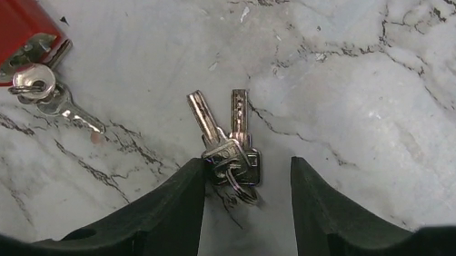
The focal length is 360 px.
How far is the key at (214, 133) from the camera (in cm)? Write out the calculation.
True span ≈ 3.5 cm
Edges: (197, 91), (228, 168)
Span in the image = √((228 − 197)² + (168 − 91)²) = 83 px
Depth = focal length × true span / span in the image = 360 × 3.5 / 83 = 15.2 cm
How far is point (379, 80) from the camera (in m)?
0.149
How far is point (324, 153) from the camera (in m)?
0.152
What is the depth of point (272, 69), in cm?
15.0
